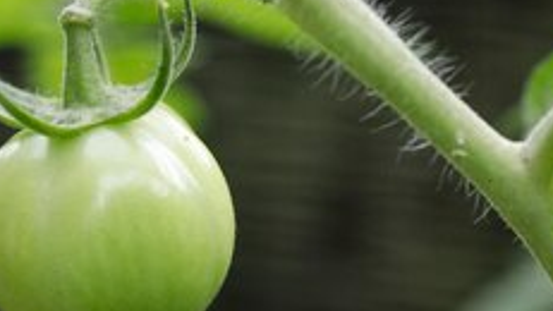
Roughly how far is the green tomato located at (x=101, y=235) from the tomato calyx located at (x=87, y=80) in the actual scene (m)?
Roughly 0.025 m.
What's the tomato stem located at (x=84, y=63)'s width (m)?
0.005 m wide.
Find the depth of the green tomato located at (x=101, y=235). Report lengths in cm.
Depth: 34.3 cm.
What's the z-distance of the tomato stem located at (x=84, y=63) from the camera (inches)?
The tomato stem located at (x=84, y=63) sits about 14.1 in away.
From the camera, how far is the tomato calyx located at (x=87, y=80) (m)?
Its depth is about 0.359 m.
